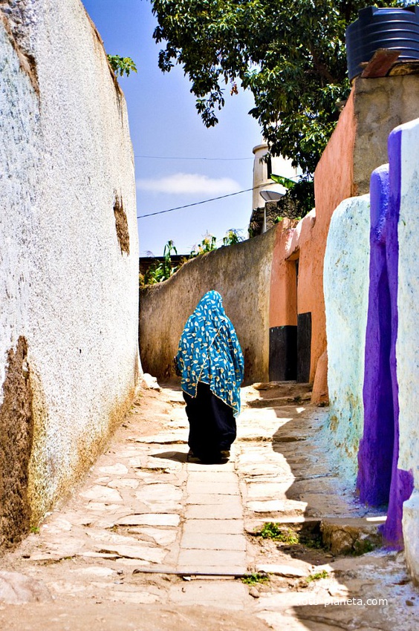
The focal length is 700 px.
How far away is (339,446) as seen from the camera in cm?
534

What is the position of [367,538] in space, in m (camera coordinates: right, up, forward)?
(0.79, -1.11, 3.51)

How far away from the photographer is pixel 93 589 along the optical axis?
9.82 ft

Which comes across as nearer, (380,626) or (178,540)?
(380,626)

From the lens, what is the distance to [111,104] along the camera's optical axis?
675cm

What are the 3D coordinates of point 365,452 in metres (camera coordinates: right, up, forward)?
(0.92, -0.81, 4.15)

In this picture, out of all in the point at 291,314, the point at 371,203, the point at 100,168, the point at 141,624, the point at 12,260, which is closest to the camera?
the point at 141,624

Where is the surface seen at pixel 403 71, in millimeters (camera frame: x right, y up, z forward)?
(1875, 2365, 6824)

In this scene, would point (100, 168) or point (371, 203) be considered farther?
point (100, 168)

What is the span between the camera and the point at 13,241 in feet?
11.1

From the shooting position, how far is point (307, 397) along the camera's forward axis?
25.8 ft

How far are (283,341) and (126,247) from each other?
334 cm

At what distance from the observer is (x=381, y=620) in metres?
2.65

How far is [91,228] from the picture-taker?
17.8 feet

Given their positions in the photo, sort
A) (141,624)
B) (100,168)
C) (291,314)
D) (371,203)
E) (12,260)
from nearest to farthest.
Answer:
(141,624) → (12,260) → (371,203) → (100,168) → (291,314)

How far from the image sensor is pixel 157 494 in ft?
15.4

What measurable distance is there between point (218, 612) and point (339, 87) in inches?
444

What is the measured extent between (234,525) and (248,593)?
98cm

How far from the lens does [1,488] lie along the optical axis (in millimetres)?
3186

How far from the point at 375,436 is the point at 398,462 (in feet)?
2.58

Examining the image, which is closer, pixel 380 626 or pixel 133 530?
pixel 380 626

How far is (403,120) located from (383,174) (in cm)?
322

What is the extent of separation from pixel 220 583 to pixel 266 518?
41.5 inches
